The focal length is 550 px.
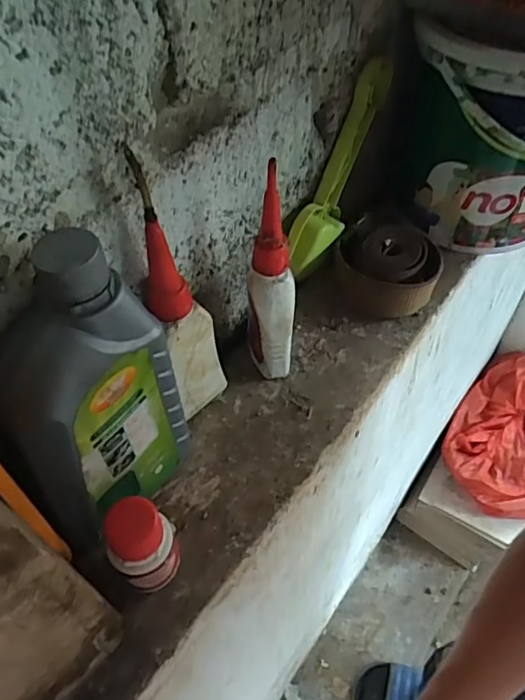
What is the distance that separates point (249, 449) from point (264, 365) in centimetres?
7.5

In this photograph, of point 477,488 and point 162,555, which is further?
point 477,488

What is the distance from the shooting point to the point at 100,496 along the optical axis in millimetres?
346

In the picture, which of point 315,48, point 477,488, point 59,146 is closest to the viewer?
point 59,146

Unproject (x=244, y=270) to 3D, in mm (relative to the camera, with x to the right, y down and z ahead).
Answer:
(-16, -71, 492)

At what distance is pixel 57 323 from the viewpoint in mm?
279

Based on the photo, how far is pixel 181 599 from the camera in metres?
0.367

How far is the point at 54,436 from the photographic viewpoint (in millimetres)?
287

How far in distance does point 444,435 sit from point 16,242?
42.88 inches

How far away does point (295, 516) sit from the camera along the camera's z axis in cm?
43.5

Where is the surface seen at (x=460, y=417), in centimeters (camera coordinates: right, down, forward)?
(43.7, 14.9, 122.4)

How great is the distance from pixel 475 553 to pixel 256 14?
3.920 feet

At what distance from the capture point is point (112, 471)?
13.58 inches

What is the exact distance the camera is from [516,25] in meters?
0.423

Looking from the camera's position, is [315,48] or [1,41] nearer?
[1,41]

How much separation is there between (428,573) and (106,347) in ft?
3.940

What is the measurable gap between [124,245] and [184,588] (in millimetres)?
229

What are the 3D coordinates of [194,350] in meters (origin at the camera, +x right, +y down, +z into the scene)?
(-0.049, 0.000, 0.405)

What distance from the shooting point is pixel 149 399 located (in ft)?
1.122

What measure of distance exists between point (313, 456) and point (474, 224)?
294 millimetres

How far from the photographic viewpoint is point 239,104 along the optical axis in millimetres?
371

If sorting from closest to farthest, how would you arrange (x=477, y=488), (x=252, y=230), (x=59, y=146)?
1. (x=59, y=146)
2. (x=252, y=230)
3. (x=477, y=488)

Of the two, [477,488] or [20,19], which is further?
[477,488]
